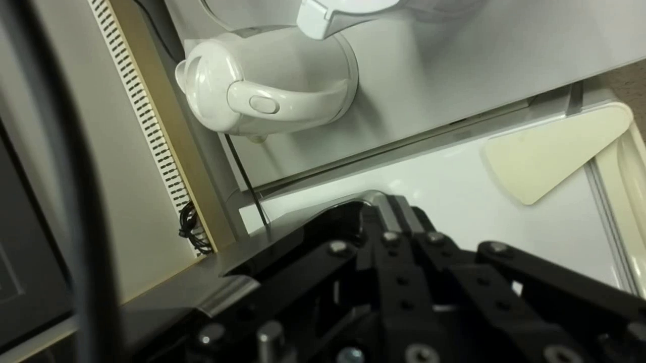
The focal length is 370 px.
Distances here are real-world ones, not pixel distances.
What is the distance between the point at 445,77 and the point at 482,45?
6.2cm

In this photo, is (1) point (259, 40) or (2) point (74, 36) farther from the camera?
(2) point (74, 36)

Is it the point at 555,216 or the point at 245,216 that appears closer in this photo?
the point at 555,216

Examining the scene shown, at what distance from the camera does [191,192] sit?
2.264 feet

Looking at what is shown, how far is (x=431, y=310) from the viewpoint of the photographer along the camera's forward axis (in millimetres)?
88

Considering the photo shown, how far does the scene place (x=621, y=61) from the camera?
1.396 feet

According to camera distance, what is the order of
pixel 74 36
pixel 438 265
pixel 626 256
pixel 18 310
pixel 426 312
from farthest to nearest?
pixel 74 36 → pixel 18 310 → pixel 626 256 → pixel 438 265 → pixel 426 312

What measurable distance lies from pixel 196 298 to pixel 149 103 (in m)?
0.537

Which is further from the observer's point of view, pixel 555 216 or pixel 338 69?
pixel 338 69

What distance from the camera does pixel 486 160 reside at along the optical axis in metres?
0.385

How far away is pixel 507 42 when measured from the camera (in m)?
0.478

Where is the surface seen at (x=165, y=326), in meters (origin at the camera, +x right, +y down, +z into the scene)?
(-0.099, 0.091, 0.233)

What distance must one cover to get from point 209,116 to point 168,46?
1.454 feet

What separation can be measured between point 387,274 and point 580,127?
1.080 ft

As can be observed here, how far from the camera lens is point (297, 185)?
2.230ft

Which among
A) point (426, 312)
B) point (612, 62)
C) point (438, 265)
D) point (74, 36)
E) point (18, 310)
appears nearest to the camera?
point (426, 312)

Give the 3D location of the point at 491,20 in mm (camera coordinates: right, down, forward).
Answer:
(217, -211, 481)

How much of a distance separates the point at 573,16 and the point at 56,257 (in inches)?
30.11

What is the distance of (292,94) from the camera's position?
406 mm

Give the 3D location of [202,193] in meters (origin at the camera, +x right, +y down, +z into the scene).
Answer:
(-0.232, 0.020, 0.707)

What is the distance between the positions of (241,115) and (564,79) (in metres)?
0.398

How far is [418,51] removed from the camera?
541 mm

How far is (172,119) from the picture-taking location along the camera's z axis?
27.77 inches
